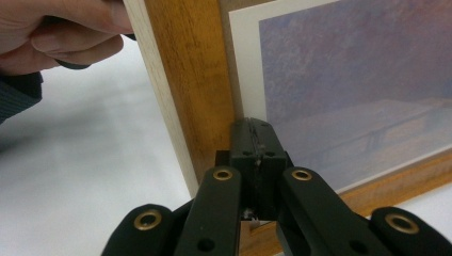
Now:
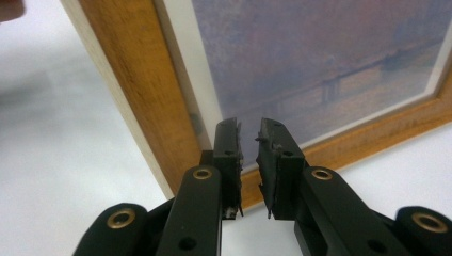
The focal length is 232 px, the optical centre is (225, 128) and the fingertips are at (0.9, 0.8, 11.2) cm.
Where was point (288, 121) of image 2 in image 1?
[330, 168]
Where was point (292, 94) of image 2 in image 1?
[339, 144]
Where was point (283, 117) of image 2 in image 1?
[326, 166]
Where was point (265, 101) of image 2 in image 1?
[313, 152]
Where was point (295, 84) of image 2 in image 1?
[344, 135]
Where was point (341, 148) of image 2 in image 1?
[377, 193]
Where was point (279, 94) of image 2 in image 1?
[327, 144]
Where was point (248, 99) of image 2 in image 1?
[298, 150]
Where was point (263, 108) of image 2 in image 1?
[310, 157]
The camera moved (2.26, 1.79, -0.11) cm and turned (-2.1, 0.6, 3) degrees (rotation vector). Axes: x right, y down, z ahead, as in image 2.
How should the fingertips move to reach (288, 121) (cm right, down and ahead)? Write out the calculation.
Same point in image 1: (330, 168)
Lens distortion: small
Without the rotation = (330, 168) rotated by (2.1, -0.6, -3) degrees = (328, 154)
Disparity in x = 328 − 288 = 40 px
Pixels from centre = 328 − 225 = 103 px
Depth = (focal length × move right − pixels from centre × move ahead) ÷ disparity = (232 × 2.26 − 103 × (-0.11)) ÷ 40 = (524.32 − (-11.33)) ÷ 40 = 535.65 ÷ 40 = 13.4 cm
Right of the camera = (x − centre x) × depth ÷ focal length = (288 − 225) × 13.4 ÷ 232 = 3.6 cm
Down from the camera = (y − centre y) × depth ÷ focal length = (121 − 128) × 13.4 ÷ 232 = -0.4 cm
Offset = (right, down, depth) − fingertips = (3.6, -0.4, 13.4) − (0.9, 0.8, 11.2) = (2.7, -1.2, 2.2) cm
Between the fingers? no
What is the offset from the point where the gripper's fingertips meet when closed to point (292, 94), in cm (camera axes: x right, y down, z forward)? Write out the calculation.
Same point in image 1: (339, 144)
Lens distortion: small
Without the rotation = (339, 144) rotated by (2.1, -0.6, -3) degrees = (336, 130)
Disparity in x = 336 − 292 = 44 px
Pixels from centre = 336 − 225 = 111 px
Depth = (focal length × move right − pixels from centre × move ahead) ÷ disparity = (232 × 2.26 − 111 × (-0.11)) ÷ 44 = (524.32 − (-12.21)) ÷ 44 = 536.53 ÷ 44 = 12.2 cm
Right of the camera = (x − centre x) × depth ÷ focal length = (292 − 225) × 12.2 ÷ 232 = 3.5 cm
Down from the camera = (y − centre y) × depth ÷ focal length = (94 − 128) × 12.2 ÷ 232 = -1.8 cm
Offset = (right, down, depth) − fingertips = (3.5, -1.8, 12.2) − (0.9, 0.8, 11.2) = (2.6, -2.6, 1.0) cm
Between the fingers? no
